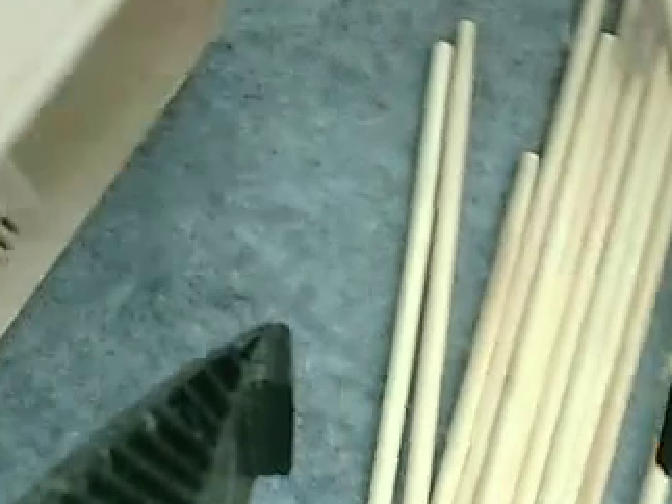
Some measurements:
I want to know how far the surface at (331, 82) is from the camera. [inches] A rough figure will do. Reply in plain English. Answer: The z-distance from the camera to the surface at (331, 82) is 10 inches.
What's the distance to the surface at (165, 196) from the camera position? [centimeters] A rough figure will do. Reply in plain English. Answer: Looking through the camera, the surface at (165, 196) is about 25 centimeters away.
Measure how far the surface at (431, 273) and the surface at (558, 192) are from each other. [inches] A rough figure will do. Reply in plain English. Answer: Taking depth into account, the surface at (431, 273) and the surface at (558, 192) are 2 inches apart.
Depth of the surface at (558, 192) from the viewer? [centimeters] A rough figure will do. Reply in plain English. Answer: The surface at (558, 192) sits 26 centimeters from the camera.
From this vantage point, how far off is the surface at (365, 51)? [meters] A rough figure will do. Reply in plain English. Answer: The camera is separated from the surface at (365, 51) by 0.27 meters.
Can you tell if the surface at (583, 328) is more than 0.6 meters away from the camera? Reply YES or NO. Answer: NO
